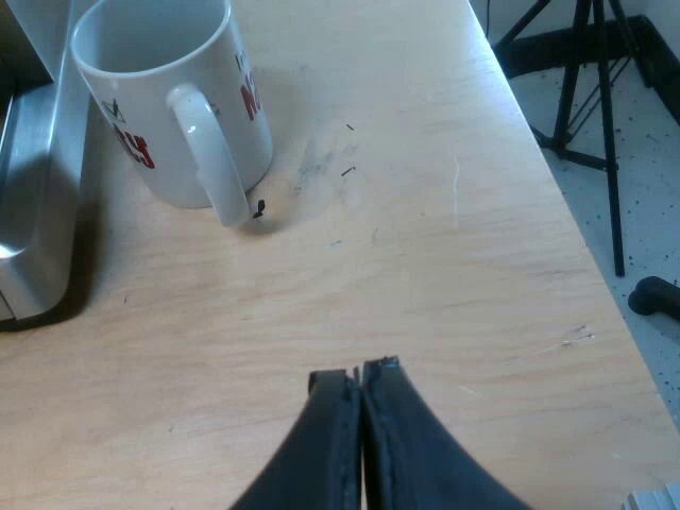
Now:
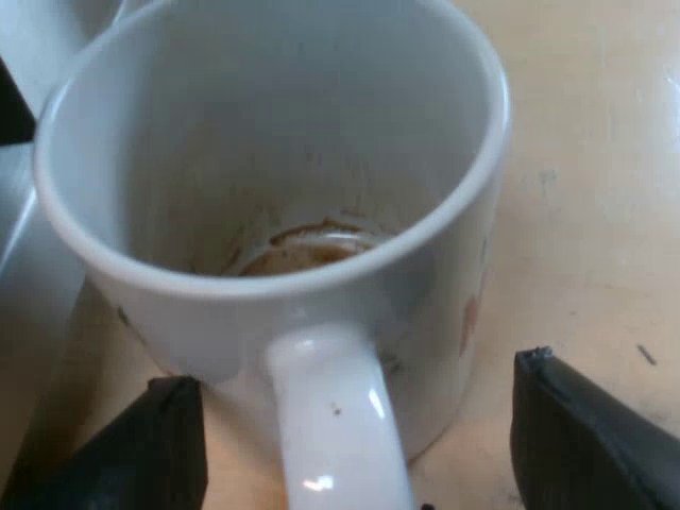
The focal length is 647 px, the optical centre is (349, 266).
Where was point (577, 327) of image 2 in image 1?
[320, 125]
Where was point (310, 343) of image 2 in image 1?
[178, 90]
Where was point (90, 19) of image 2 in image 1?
[56, 30]
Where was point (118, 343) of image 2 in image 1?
[105, 182]
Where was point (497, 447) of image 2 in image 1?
[288, 175]
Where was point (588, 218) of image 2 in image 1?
[322, 81]
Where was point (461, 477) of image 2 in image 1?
[274, 188]
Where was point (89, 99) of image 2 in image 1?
[80, 42]
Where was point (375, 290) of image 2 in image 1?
[194, 69]
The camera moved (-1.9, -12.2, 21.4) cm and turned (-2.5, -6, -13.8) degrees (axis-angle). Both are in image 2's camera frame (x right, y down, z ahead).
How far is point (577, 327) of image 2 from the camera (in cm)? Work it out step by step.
Same point in image 1: (320, 125)
Lens distortion: small
With the camera's turn undone = (320, 125) rotated by (2.5, 6, 13.8) degrees = (426, 100)
Shift in y = 100 - 327 = -227 px
Pixels from centre = 100 - 266 = -166 px
Depth = (focal length * move down - pixels from centre * move ahead) / shift = (647 * (-12.2) - (-166) * 21.4) / (-227) = (-7893.4 - (-3552.4)) / (-227) = -4341 / (-227) = 19.1 cm
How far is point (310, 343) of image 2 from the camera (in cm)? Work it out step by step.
Same point in image 1: (178, 90)
Lens distortion: small
With the camera's turn undone = (178, 90) rotated by (2.5, 6, 13.8) degrees = (296, 35)
Shift in y = 35 - 343 = -308 px
Pixels from centre = 35 - 266 = -231 px
Depth = (focal length * move down - pixels from centre * move ahead) / shift = (647 * (-12.2) - (-231) * 21.4) / (-308) = (-7893.4 - (-4943.4)) / (-308) = -2950 / (-308) = 9.6 cm
